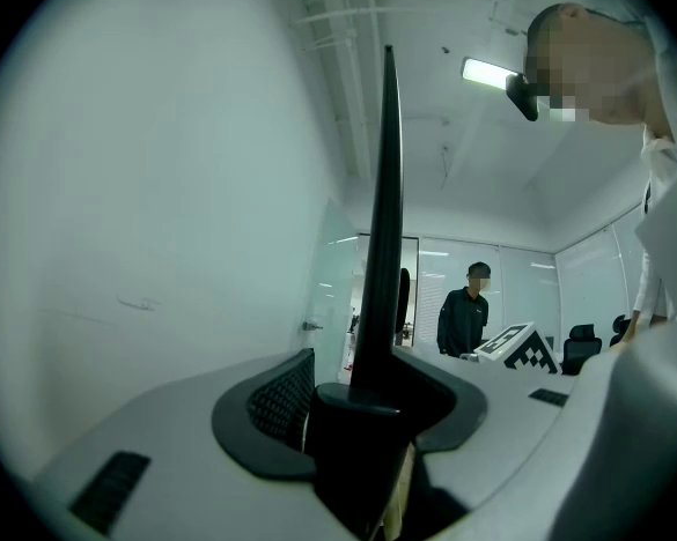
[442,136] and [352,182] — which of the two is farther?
[352,182]

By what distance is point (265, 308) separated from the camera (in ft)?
3.678

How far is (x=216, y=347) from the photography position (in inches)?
29.47

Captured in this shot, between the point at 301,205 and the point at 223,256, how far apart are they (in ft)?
2.831

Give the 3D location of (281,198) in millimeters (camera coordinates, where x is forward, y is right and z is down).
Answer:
(1161, -406, -516)

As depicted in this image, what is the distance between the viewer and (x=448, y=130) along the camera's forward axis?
1671mm

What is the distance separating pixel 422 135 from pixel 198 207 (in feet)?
8.801

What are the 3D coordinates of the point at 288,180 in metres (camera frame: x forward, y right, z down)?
(1.206, -0.378, -0.677)

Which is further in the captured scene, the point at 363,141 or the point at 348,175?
the point at 348,175

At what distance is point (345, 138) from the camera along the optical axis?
2.109 meters

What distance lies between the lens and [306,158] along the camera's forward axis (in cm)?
138.5

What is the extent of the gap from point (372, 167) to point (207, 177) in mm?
2572

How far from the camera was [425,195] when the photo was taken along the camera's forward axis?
2462 millimetres

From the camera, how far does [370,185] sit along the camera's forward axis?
8.888ft

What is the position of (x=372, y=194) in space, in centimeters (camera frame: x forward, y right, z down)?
(266.3, 54.2, -123.4)

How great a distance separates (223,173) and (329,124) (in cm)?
170.9

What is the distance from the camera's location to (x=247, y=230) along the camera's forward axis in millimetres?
904

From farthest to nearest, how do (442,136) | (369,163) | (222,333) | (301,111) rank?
1. (369,163)
2. (442,136)
3. (301,111)
4. (222,333)

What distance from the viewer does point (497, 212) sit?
2.125m

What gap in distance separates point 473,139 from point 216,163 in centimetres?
293.1

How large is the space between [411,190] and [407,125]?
1.003 metres

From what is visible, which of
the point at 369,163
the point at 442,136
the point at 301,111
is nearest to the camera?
the point at 301,111
